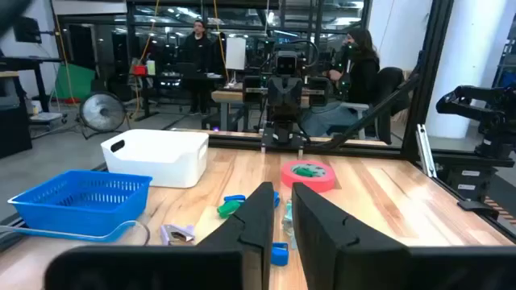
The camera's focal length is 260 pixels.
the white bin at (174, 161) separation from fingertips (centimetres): 42.6
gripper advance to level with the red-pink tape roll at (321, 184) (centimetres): 37.9
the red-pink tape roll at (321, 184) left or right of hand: right
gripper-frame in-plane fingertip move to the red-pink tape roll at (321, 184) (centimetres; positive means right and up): [11.4, -19.6]
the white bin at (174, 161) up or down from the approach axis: down
